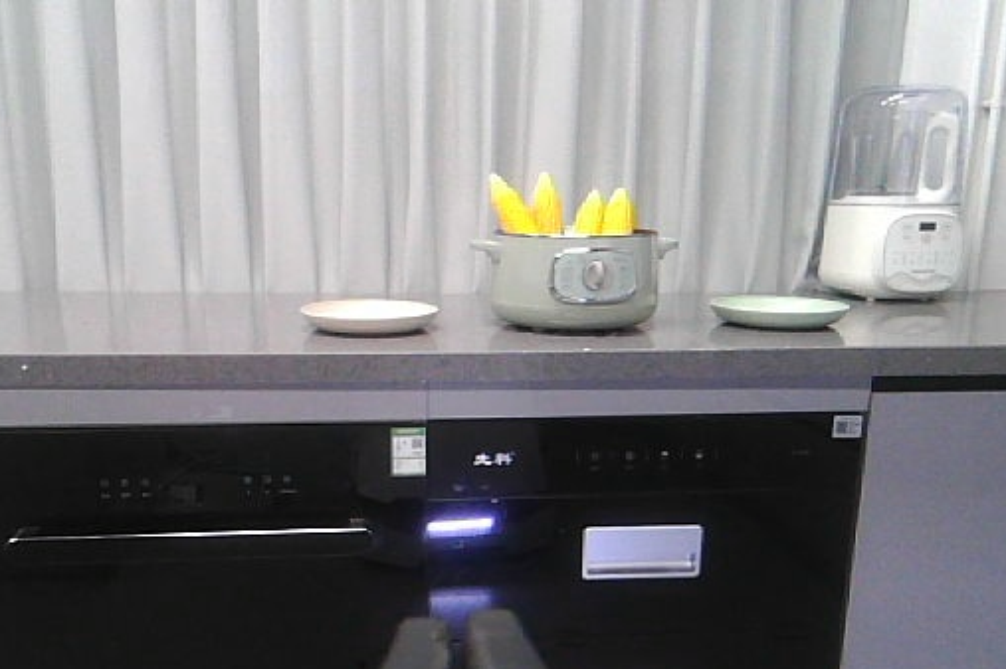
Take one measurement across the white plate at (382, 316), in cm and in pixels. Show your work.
True size ~ 16.9 cm
Edges: (307, 316), (432, 316)
Size in the image = 432 - 307 = 125 px
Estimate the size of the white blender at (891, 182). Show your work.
True size ~ 37.1 cm
Edges: (890, 298), (893, 88)
Size in the image = sqrt((893 - 890)**2 + (298 - 88)**2) = 210 px
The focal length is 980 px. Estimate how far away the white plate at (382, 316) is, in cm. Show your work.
Distance from the camera = focal length * true size / size in the image = 980 * 16.9 / 125 = 132.5 cm
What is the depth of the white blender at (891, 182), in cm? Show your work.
Distance from the camera = focal length * true size / size in the image = 980 * 37.1 / 210 = 173.1 cm
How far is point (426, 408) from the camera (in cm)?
123.5
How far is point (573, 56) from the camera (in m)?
1.717
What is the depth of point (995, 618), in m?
1.391
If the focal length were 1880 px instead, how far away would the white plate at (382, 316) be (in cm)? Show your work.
Distance from the camera = focal length * true size / size in the image = 1880 * 16.9 / 125 = 254.2 cm
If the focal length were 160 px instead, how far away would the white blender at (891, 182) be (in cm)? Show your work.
Distance from the camera = focal length * true size / size in the image = 160 * 37.1 / 210 = 28.3 cm
